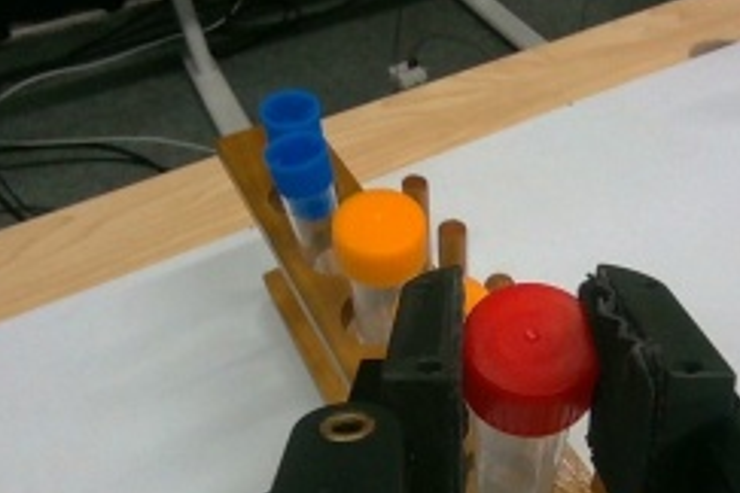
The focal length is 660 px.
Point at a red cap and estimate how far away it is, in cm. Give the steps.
Location: (531, 351)
Endpoints: (531, 284), (531, 436)
Size in the image = 436 - 284 = 152 px
True size ≈ 2.2 cm
Depth = focal length · true size / size in the image = 660 · 2.2 / 152 = 9.6 cm
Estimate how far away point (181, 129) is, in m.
1.468
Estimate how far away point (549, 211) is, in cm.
33.5
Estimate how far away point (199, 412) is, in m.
0.262
